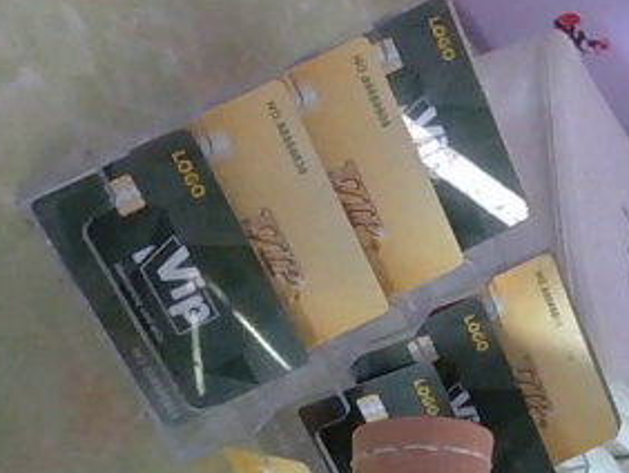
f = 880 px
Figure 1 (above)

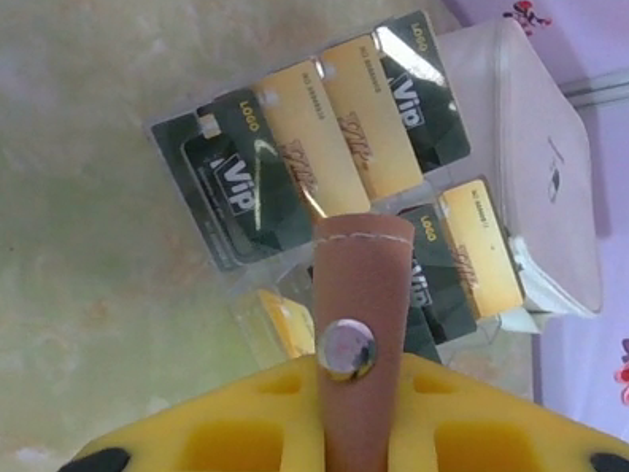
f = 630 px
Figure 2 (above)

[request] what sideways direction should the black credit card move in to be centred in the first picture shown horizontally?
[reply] right
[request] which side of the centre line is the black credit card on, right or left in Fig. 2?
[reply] right
